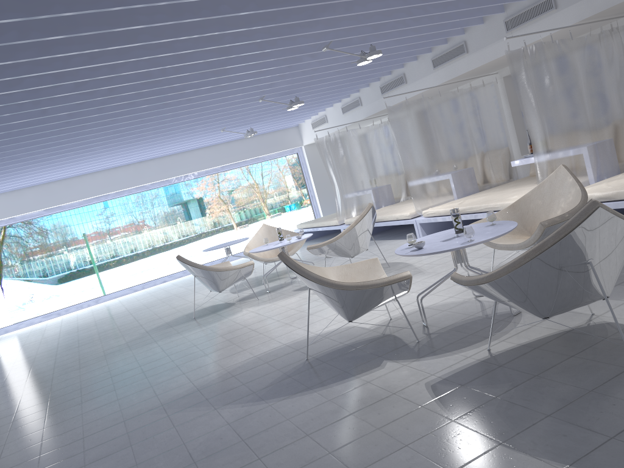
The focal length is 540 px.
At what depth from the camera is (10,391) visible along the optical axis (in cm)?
516

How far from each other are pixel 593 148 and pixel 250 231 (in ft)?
29.9

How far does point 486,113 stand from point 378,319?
4.82 meters

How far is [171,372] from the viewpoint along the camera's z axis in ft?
14.1

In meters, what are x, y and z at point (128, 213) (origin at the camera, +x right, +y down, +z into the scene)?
(-4.16, -0.46, 12.27)

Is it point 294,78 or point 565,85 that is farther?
point 294,78

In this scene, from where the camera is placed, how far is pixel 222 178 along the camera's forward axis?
1316cm

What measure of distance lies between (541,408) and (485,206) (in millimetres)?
4079

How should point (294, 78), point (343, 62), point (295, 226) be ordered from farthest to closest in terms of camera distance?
point (295, 226) → point (294, 78) → point (343, 62)

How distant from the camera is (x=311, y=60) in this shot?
6037mm

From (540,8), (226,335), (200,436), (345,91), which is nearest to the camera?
(200,436)

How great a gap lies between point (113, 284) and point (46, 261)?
4.77ft

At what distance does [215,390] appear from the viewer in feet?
11.7

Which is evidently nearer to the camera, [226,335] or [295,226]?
[226,335]

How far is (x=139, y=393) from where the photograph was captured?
395 centimetres

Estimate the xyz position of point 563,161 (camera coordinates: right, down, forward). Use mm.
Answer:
(2494, -717, 5362)

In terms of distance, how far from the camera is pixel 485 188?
7.84m

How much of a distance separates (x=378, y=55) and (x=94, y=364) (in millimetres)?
4269

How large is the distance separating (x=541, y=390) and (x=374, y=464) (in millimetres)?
823

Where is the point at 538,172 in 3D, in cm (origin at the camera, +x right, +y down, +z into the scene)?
(223, -61, 530)

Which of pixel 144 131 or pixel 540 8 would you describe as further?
pixel 144 131

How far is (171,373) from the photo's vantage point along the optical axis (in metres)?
4.24

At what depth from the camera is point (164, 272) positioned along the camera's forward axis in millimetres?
12547
